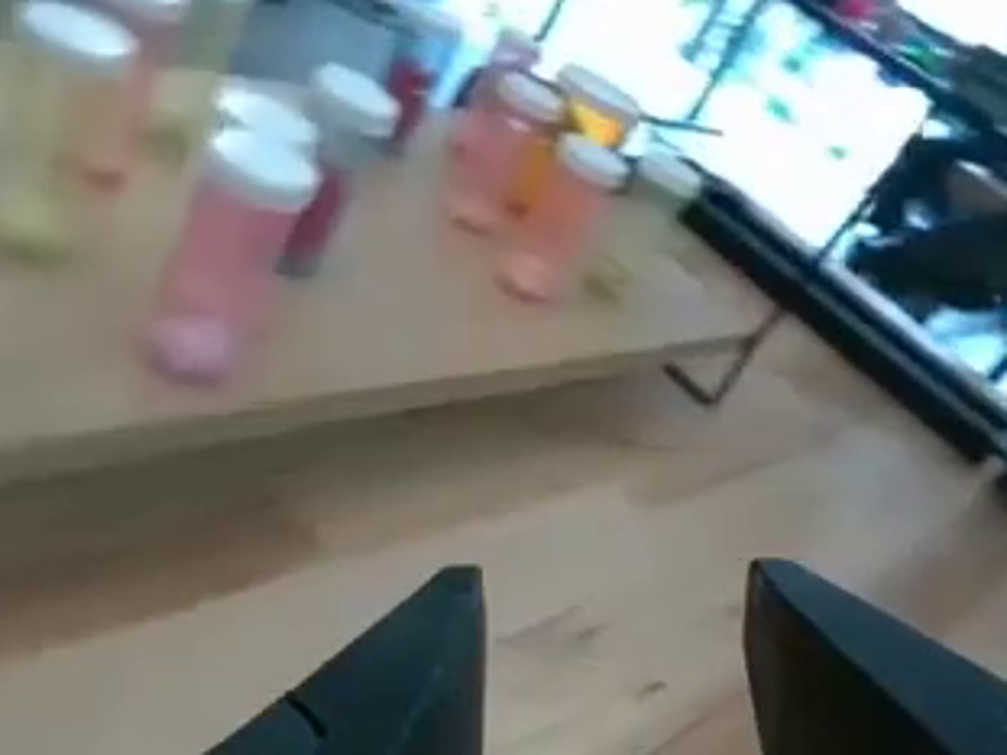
[request] Sweeping the white round cap near <79, 34> farther from the bottle near <260, 179>: fingers go on which side of the white round cap near <79, 34>, left or right, in the camera view?
A: left
B: right
[reply] B
[request] Which of the white round cap near <79, 34> or the bottle near <260, 179> survives longer if the picture is cropped upward from its bottom?
A: the bottle
B: the white round cap
[reply] B
[request] Is the white round cap near <79, 34>'s pixel x-coordinate less than half the image width?
A: no
B: yes
[reply] B
[request] Tearing strips off a print of this image starting at its bottom, which of the white round cap near <79, 34> or the bottle near <260, 179> is torn away first?
A: the bottle
B: the white round cap
[reply] A
